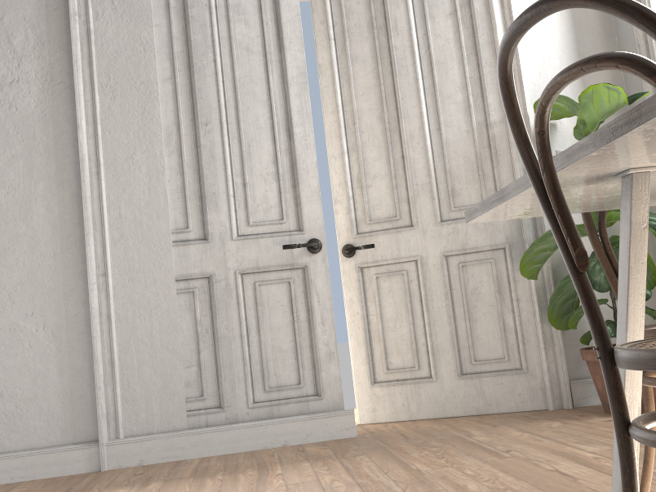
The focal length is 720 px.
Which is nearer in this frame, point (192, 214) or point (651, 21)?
point (651, 21)

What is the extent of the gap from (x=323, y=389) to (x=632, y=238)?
254cm

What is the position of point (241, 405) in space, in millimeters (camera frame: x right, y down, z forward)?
(-435, 801, 3635)

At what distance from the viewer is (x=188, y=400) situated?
362 cm

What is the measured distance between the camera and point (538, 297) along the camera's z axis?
12.6ft

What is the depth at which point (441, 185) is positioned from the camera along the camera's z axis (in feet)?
13.4

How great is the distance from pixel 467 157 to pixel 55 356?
2406 mm

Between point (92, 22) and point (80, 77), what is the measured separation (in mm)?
312

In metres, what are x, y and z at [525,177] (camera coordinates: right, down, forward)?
(0.38, -0.13, 1.39)

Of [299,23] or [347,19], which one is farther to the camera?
[347,19]

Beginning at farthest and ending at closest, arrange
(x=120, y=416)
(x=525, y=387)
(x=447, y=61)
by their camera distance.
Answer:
1. (x=447, y=61)
2. (x=525, y=387)
3. (x=120, y=416)

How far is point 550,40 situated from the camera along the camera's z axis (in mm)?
4064

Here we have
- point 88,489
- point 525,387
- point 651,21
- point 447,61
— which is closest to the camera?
point 651,21

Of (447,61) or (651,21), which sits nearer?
(651,21)

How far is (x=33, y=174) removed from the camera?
3.66m

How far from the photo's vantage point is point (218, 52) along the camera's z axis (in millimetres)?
3880

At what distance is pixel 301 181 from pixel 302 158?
12cm

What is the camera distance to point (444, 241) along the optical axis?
403cm

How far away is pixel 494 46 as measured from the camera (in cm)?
404

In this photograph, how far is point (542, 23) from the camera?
4076 mm

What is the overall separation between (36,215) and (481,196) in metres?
2.35

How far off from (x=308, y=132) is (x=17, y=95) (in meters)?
1.50

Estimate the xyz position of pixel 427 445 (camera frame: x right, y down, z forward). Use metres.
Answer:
(0.43, 0.86, 3.11)
